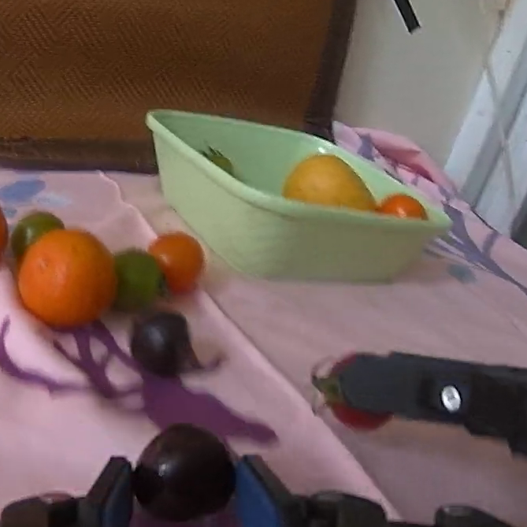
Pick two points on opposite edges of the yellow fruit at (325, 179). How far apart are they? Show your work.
True size ≈ 4.9 cm
Opposite edges: (288, 175), (364, 184)
Size in the image = √((364 − 288)² + (184 − 175)²) = 77 px
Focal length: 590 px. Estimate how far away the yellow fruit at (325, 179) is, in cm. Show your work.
Distance from the camera = focal length × true size / size in the image = 590 × 4.9 / 77 = 37.5 cm
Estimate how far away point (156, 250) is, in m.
0.279
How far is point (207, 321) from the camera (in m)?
0.274
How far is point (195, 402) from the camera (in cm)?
22.6
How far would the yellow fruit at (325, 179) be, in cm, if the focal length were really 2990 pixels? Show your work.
Distance from the camera = focal length × true size / size in the image = 2990 × 4.9 / 77 = 190.3 cm
